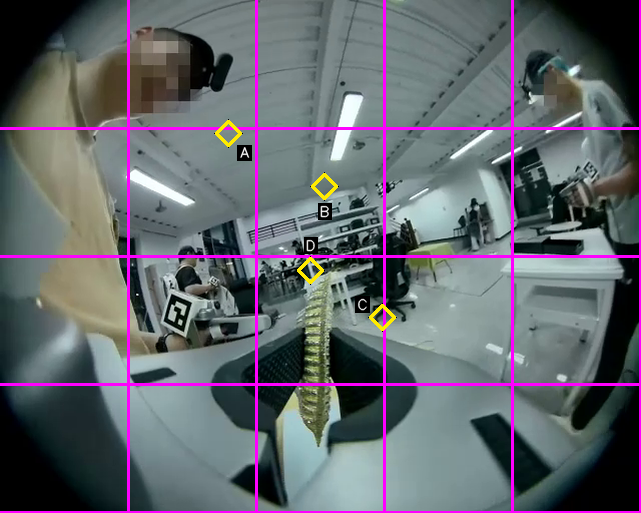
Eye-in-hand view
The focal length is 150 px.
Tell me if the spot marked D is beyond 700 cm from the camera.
No
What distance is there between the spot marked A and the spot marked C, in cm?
343 cm
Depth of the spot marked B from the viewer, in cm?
388 cm
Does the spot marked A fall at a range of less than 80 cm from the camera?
No
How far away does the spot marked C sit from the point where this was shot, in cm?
211 cm
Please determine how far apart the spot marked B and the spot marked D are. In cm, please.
232 cm
